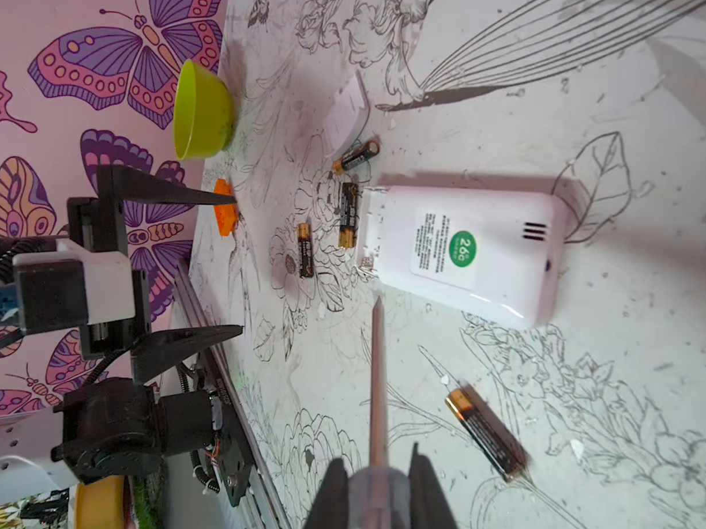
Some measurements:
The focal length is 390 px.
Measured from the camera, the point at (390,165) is 24.7 centimetres away.
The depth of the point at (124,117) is 58.5 centimetres.
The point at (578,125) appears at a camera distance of 15.1 centimetres.
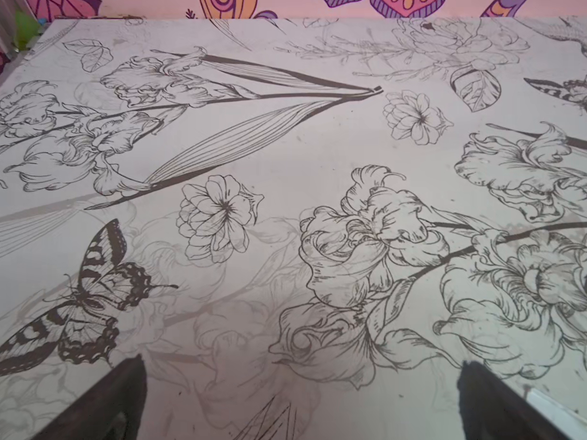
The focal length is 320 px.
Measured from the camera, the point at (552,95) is 28.2 centimetres away.
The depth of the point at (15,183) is 22.2 centimetres.
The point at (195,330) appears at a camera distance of 17.2 centimetres.
